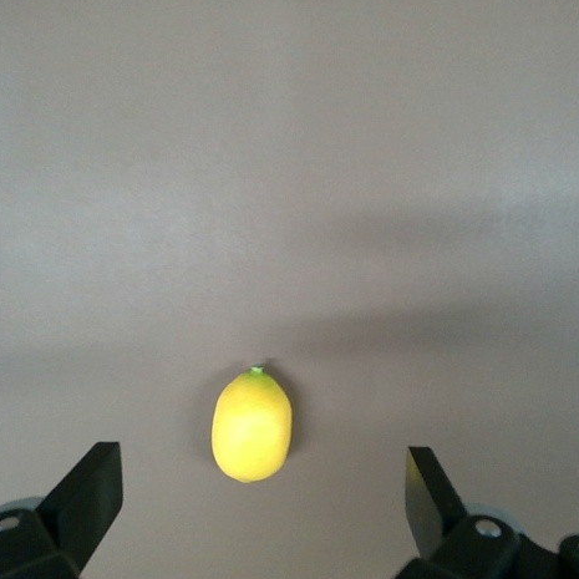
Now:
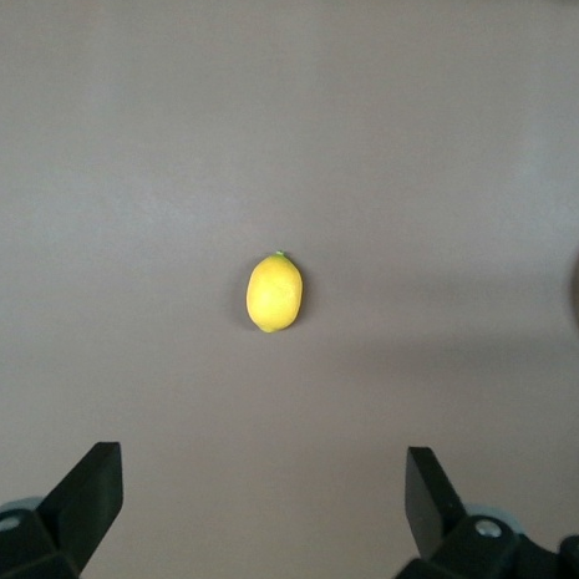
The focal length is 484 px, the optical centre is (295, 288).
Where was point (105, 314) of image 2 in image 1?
[14, 456]
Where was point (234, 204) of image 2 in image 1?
[188, 293]
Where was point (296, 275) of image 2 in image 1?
[283, 404]
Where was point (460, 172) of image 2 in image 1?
[507, 230]
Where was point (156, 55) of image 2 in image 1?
[57, 82]
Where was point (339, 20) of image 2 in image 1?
[324, 18]
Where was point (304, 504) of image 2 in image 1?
out of view
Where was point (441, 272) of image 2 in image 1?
[485, 371]
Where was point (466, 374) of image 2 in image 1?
[524, 505]
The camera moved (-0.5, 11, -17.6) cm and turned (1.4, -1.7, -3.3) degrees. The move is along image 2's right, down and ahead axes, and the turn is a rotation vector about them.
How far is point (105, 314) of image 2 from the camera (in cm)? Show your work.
Match in image 1: (14, 456)
Lens distortion: small
Corrected for the turn = (14, 456) rotated by (-1.4, 1.7, 3.3) degrees = (21, 450)
Shift in y = 450 - 314 = 136 px
Pixels from centre = 450 - 288 = 162 px
Depth = (focal length * move down - pixels from centre * move ahead) / shift = (484 * 11 - 162 * (-17.6)) / 136 = (5324 - (-2851.2)) / 136 = 8175.2 / 136 = 60.1 cm
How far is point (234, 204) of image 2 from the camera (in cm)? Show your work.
Match in image 1: (188, 293)
Lens distortion: small
Corrected for the turn = (188, 293) rotated by (-1.4, 1.7, 3.3) degrees = (202, 299)
Shift in y = 299 - 204 = 95 px
Pixels from centre = 299 - 288 = 11 px
Depth = (focal length * move down - pixels from centre * move ahead) / shift = (484 * 11 - 11 * (-17.6)) / 95 = (5324 - (-193.6)) / 95 = 5517.6 / 95 = 58.1 cm
